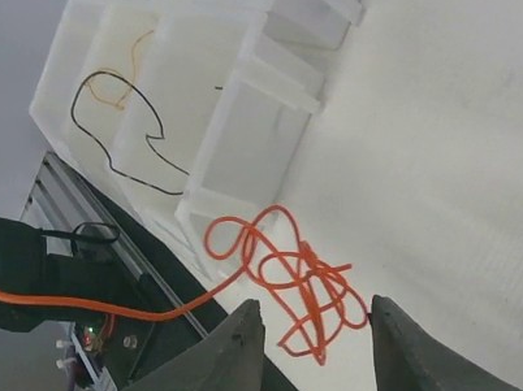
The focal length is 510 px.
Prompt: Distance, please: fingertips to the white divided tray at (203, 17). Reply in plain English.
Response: Right now, the white divided tray at (203, 17) is 28.8 centimeters from the gripper tips.

